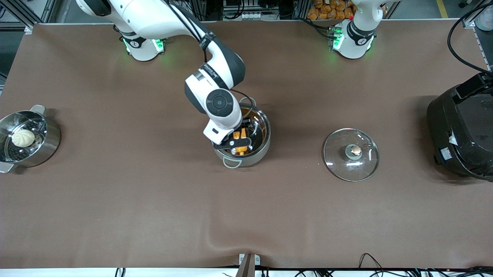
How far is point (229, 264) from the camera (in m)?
0.946
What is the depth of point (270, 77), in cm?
123.1
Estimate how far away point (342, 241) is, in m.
0.974
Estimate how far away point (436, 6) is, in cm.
239.2
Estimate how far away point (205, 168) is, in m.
1.086
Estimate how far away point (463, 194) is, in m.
1.025
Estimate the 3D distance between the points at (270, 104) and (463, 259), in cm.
94.5
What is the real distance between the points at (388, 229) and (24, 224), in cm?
144.4
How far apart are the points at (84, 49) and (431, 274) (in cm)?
184.1
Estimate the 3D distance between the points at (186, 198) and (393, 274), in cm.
83.6
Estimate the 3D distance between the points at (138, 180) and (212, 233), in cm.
38.7
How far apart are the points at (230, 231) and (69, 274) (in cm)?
62.7
